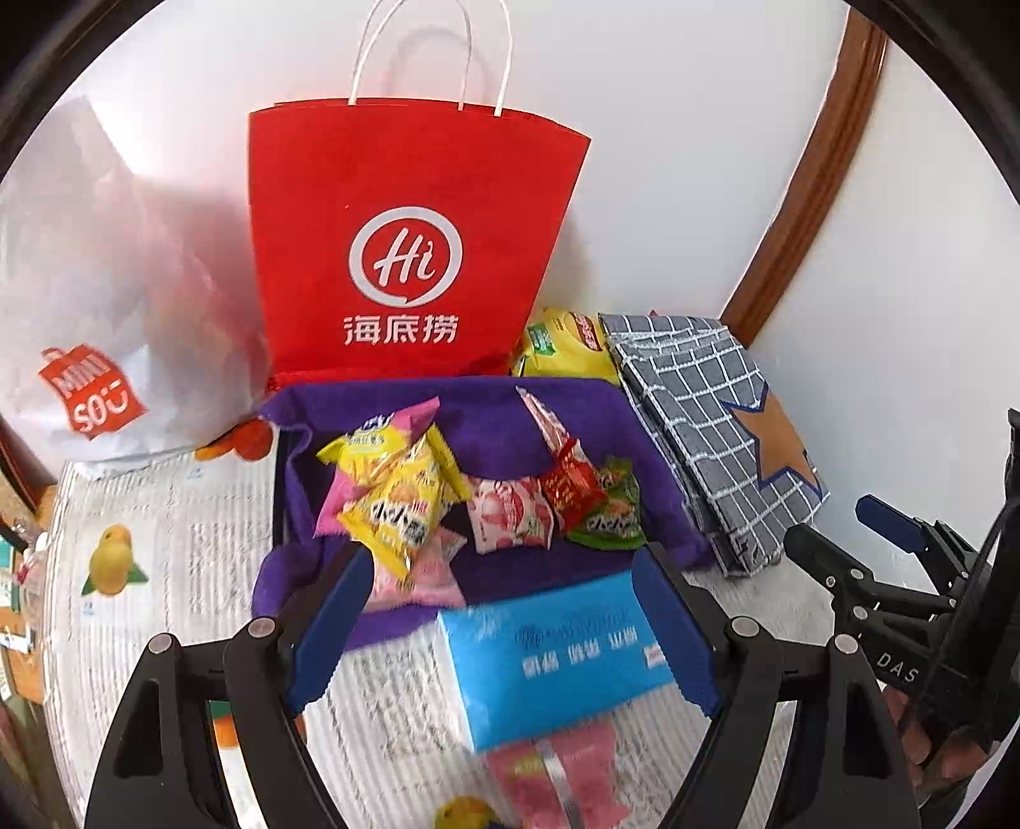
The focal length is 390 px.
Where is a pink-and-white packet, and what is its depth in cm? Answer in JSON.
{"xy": [511, 516], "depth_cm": 29.7}
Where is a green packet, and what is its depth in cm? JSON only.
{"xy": [611, 511], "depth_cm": 30.6}
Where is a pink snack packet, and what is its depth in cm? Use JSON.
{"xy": [555, 777], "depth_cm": 16.1}
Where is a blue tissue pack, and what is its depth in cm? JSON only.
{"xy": [561, 663], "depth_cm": 19.8}
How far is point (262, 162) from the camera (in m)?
0.160
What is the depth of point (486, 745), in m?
0.164
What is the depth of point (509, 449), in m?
0.363
